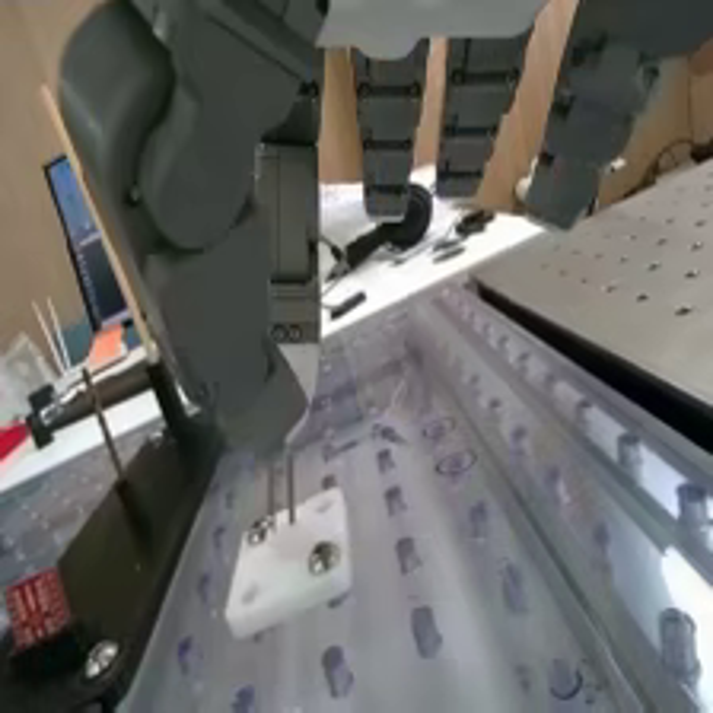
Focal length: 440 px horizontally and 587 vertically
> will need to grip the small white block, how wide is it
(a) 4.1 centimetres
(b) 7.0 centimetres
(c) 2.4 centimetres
a
